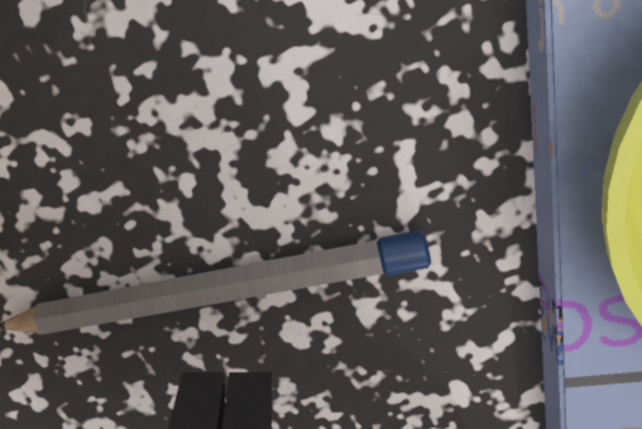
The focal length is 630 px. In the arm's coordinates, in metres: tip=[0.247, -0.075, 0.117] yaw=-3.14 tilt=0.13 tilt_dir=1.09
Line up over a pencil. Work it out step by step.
Pencil: at (228, 285)
Spot straight below the gripper: (246, 297)
Gap right in the picture: about -0.004 m
Gap up in the picture: about 0.009 m
Picture right, in the arm's axes = (cos(yaw), sin(yaw)) = (cos(-3.14), sin(-3.14)) = (-1.000, -0.002)
Picture up, in the arm's axes = (-sin(yaw), cos(yaw)) = (0.002, -1.000)
Move = gap right * picture right + gap up * picture up = -0.004 * (-1.000, -0.002) + 0.009 * (0.002, -1.000) = (0.004, -0.009) m
New position = tip + move = (0.247, -0.075) + (0.004, -0.009) = (0.251, -0.084) m
Length of the move = sqrt(0.004^2 + (-0.009)^2) = 0.010 m
Lined up already (within 0.02 m)? 0.010 < 0.02, so yes
